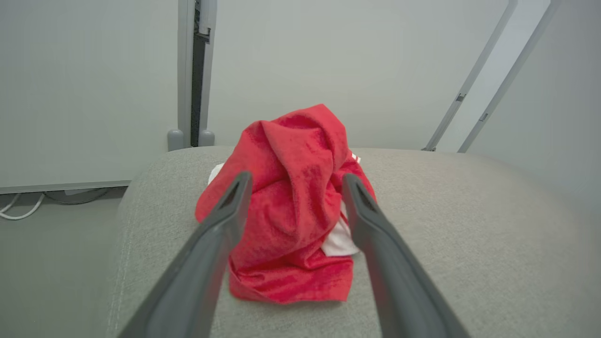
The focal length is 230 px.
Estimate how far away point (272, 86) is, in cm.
64.0
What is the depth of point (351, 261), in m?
0.208
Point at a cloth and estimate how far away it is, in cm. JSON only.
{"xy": [295, 155], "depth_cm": 15.9}
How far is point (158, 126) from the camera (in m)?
0.578
